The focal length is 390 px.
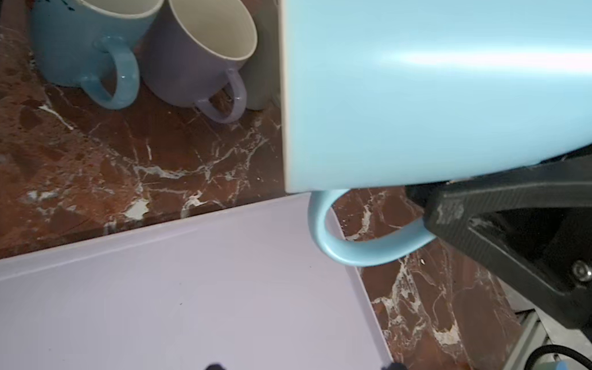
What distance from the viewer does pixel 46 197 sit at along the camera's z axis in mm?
280

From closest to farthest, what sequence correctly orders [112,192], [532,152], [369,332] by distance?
1. [532,152]
2. [112,192]
3. [369,332]

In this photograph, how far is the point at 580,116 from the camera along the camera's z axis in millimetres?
104

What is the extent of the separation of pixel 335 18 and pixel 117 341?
26.5 cm

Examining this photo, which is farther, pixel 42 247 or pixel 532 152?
pixel 42 247

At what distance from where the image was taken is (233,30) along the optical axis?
1.206 feet

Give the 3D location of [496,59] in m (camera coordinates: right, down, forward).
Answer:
(0.049, -0.029, 0.091)

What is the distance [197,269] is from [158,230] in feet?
0.15

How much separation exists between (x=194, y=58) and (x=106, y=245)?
15.2 centimetres

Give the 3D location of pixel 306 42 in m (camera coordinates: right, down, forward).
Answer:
(0.003, -0.030, 0.086)

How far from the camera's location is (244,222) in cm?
37.4

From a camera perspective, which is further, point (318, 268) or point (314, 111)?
point (318, 268)

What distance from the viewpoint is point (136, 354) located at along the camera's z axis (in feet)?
0.91

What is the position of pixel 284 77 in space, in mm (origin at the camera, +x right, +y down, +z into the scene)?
(-3, -23, 89)

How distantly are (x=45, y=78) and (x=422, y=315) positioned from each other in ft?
1.54

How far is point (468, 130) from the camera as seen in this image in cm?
10.0

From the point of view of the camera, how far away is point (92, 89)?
0.29m

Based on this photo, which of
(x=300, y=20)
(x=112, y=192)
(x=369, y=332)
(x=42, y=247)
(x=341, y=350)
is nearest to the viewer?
(x=300, y=20)

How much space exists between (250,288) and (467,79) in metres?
0.29

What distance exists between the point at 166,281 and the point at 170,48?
17.8 cm

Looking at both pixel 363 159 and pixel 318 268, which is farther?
pixel 318 268

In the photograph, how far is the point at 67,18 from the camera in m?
0.24

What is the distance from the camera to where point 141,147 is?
0.34 m
